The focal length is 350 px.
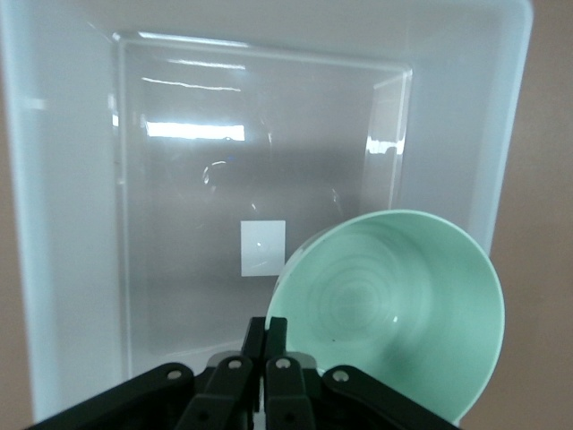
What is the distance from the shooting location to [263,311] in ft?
0.934

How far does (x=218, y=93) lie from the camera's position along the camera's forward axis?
0.252 m

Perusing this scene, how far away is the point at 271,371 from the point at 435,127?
21.0 cm

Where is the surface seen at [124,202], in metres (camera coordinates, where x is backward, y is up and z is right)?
(-0.256, 0.012, -0.122)

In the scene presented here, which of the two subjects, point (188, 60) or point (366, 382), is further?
point (188, 60)

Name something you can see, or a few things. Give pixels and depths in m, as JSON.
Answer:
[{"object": "small white label", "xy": [263, 248], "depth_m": 0.277}, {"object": "bowl", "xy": [393, 304], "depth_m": 0.211}]

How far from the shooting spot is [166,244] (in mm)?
266

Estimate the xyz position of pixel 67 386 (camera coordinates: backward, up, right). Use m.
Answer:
(-0.200, -0.098, -0.129)

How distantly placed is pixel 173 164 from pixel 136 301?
0.364 ft

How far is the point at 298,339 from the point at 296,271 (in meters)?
0.041

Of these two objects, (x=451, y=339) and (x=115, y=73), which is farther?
(x=115, y=73)

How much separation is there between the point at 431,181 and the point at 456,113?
0.179 feet

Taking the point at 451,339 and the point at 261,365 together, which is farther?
the point at 451,339

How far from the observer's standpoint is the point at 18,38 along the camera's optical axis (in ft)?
0.512

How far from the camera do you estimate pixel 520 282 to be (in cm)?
31.6

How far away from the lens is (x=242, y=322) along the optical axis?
28.5cm

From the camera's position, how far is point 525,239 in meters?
0.308

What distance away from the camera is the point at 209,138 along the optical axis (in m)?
0.256
